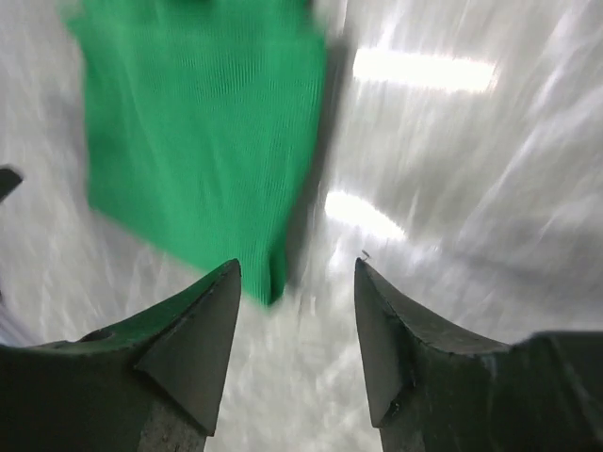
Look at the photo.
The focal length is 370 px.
Operator: From the tips of the fingers, how far forward along the approach axis is the green cloth located at x=203, y=89?
a: 6.6 cm b: 10.4 cm c: 25.8 cm d: 16.3 cm
Robot: b
Operator: Please report the left/right offset of the green cloth located at x=203, y=89 from the gripper.
a: left 5.3 cm b: right 5.3 cm
Robot: a
